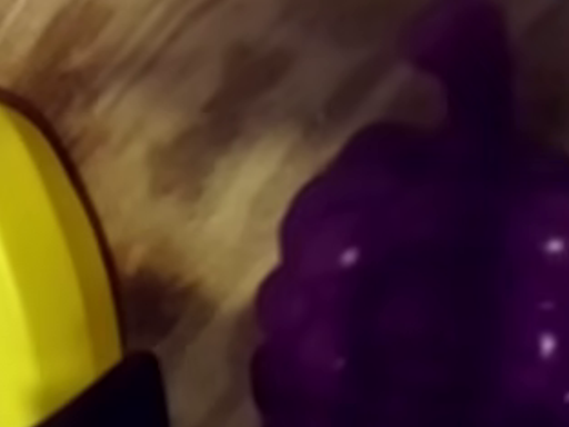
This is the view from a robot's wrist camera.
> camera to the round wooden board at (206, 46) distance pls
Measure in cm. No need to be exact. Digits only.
15
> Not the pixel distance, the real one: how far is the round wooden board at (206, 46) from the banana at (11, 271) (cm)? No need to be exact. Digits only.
7
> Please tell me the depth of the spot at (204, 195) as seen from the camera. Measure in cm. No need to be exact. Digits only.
17
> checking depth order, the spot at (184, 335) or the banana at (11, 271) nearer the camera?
banana at (11, 271)
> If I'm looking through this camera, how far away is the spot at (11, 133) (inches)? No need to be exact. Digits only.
6
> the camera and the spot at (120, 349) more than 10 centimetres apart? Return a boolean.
true
